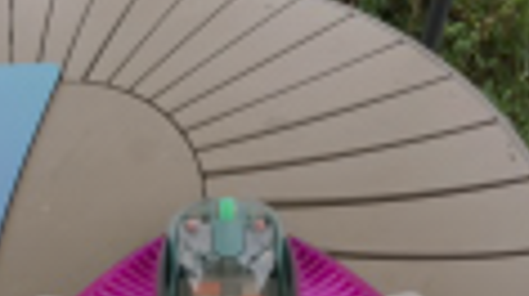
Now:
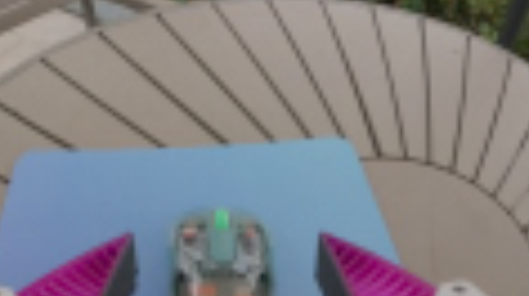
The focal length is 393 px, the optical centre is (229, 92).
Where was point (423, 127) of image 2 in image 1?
[154, 62]
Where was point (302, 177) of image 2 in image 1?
[7, 87]
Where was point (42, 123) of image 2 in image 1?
out of view
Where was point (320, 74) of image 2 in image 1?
[93, 21]
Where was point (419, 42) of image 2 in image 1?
out of view
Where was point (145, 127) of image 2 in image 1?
out of view
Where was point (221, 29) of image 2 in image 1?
out of view
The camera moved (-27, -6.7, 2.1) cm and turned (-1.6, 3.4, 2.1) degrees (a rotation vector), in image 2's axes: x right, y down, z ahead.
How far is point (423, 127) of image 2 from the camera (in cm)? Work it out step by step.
In image 1: (154, 62)
Lens distortion: too large to triangulate
Estimated depth ≈ 32.9 cm
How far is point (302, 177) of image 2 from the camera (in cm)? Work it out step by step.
In image 1: (7, 87)
Lens distortion: too large to triangulate
Estimated depth ≈ 27.7 cm
